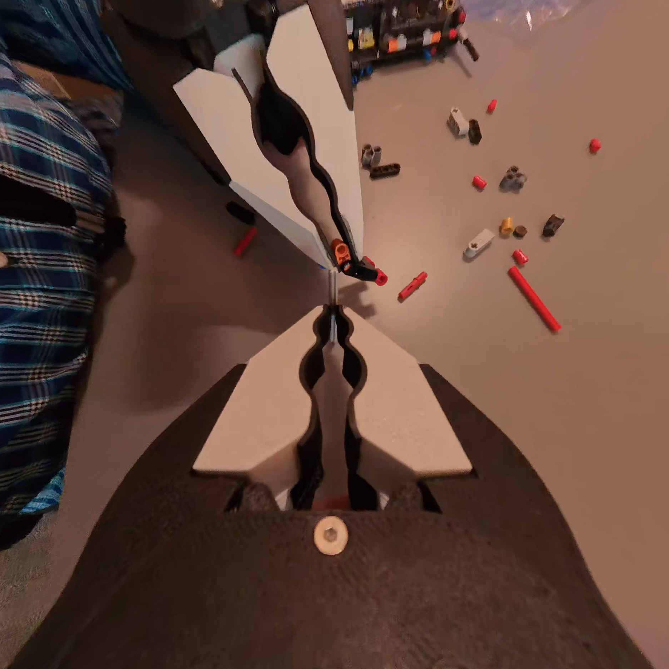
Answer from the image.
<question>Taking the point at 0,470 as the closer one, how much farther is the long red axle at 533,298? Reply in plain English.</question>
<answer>The long red axle at 533,298 sits deeper in the scene than the point at 0,470, by 1.8 in.</answer>
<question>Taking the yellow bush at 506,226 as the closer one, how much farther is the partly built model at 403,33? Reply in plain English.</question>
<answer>The partly built model at 403,33 sits deeper in the scene than the yellow bush at 506,226, by 2.1 in.</answer>
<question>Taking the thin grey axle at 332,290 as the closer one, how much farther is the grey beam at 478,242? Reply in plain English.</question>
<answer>The grey beam at 478,242 sits deeper in the scene than the thin grey axle at 332,290, by 1.5 in.</answer>
